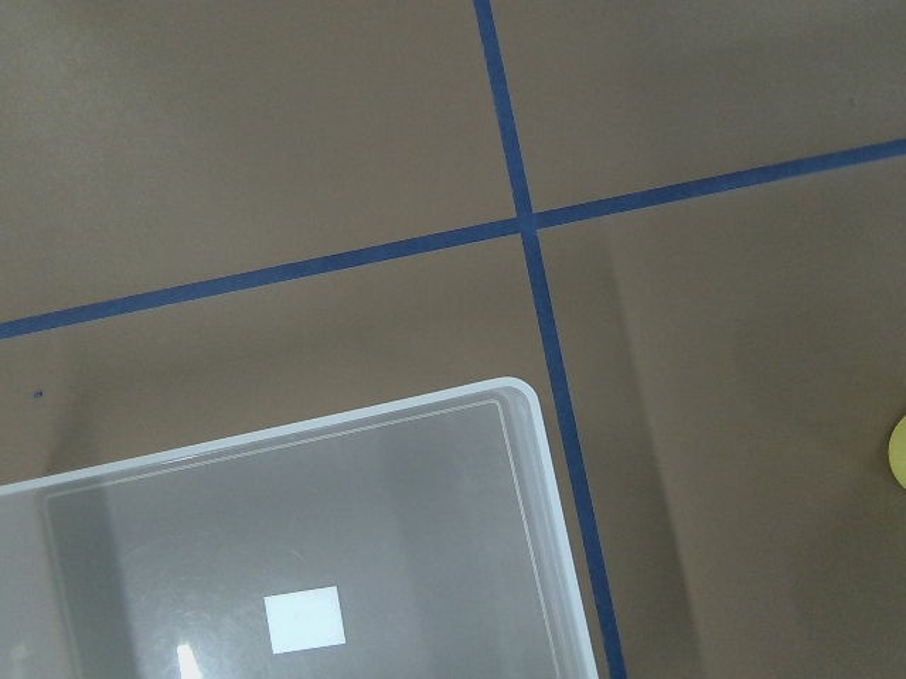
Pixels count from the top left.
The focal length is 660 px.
From the image, the width of the small white label is estimated at 0.044 meters.
